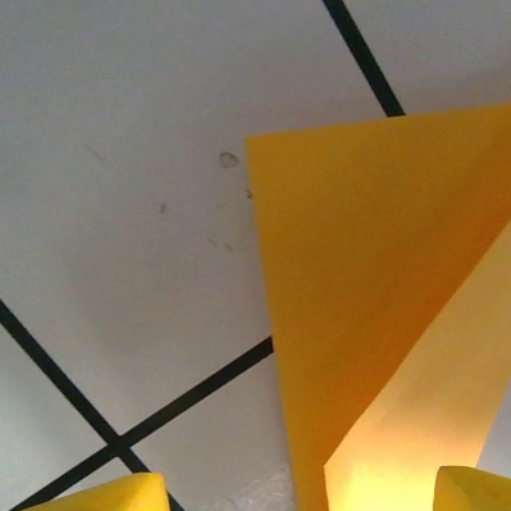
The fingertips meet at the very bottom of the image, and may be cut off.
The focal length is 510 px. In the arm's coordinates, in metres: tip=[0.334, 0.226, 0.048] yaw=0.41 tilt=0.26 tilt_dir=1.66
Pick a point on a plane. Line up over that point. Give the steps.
Plane: at (391, 320)
Going straight down, the gripper lands at: (285, 417)
Offset right in the picture ≈ 0.027 m
Offset up in the picture ≈ 0.024 m
Picture right, in the arm's axes = (cos(yaw), sin(yaw)) = (cos(0.41), sin(0.41)) = (0.917, 0.399)
Picture up, in the arm's axes = (-sin(yaw), cos(yaw)) = (-0.399, 0.917)
Move = offset right * picture right + offset up * picture up = 0.027 * (0.917, 0.399) + 0.024 * (-0.399, 0.917) = (0.015, 0.033) m
Target = tip + move = (0.334, 0.226) + (0.015, 0.033) = (0.349, 0.259) m
Length of the move = sqrt(0.015^2 + 0.033^2) = 0.036 m
Lined up to begin with (within 0.02 m)? 0.036 >= 0.02, so no
